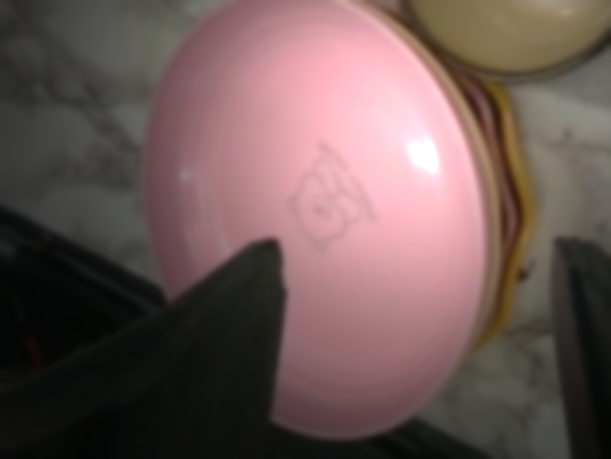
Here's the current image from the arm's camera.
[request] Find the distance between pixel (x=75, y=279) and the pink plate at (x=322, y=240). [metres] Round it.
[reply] 0.25m.
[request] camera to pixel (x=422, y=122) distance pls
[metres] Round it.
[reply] 0.34m.
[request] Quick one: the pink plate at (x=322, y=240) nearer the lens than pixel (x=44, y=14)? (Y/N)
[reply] Y.
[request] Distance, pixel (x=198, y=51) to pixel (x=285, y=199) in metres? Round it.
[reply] 0.08m.
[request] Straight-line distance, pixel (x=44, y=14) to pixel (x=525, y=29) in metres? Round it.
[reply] 0.36m.
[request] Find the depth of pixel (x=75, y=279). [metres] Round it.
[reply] 0.60m.
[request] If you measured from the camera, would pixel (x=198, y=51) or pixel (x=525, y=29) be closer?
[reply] Pixel (x=525, y=29).
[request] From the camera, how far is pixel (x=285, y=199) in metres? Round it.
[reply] 0.41m.
